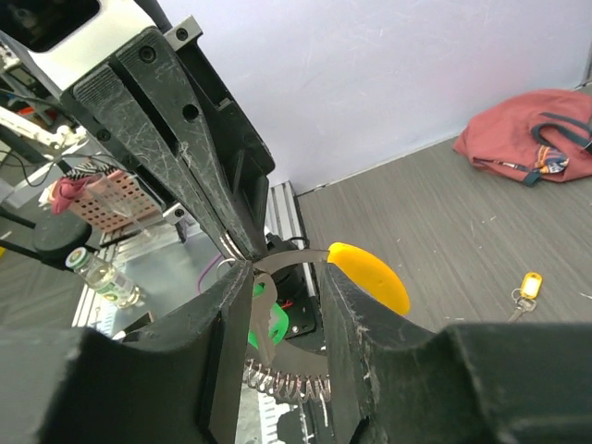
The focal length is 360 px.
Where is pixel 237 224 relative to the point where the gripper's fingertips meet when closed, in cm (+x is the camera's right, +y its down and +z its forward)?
(-2.2, -1.9, 1.4)

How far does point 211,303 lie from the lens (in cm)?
9.6

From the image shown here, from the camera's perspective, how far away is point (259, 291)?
164 mm

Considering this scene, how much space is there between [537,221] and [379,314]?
644mm

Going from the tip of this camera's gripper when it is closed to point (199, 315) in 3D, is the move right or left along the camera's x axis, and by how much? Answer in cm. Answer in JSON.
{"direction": "left", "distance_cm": 2.0}

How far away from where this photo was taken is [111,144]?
193 millimetres

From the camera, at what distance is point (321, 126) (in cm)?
80.8

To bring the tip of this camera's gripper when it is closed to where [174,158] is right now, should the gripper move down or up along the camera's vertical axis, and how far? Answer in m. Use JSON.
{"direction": "up", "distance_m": 0.050}

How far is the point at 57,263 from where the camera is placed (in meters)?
1.460

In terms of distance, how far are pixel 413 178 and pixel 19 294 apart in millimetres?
2636

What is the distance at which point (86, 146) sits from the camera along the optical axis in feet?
2.377

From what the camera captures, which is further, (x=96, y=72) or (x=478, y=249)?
(x=478, y=249)

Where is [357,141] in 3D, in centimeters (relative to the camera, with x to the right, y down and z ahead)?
(15.5, -19.8, 84.4)

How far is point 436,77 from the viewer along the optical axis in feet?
2.487

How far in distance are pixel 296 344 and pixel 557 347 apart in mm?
608

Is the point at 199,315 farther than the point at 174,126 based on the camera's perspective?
No

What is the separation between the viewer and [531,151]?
651 millimetres

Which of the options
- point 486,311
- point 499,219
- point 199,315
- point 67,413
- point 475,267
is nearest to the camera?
point 67,413

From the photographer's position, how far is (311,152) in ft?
2.793

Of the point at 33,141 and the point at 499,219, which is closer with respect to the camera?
the point at 499,219

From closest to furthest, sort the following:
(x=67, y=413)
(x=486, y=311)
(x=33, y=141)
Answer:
(x=67, y=413), (x=486, y=311), (x=33, y=141)

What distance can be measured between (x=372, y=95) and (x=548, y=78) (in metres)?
0.400

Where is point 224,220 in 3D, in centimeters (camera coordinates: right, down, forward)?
(-3.0, -0.2, 16.5)

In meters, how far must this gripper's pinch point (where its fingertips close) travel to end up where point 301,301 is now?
0.522

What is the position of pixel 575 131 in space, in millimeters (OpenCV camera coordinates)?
(501, -166, 631)

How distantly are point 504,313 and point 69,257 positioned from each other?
0.787 metres

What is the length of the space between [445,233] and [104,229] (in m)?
0.905
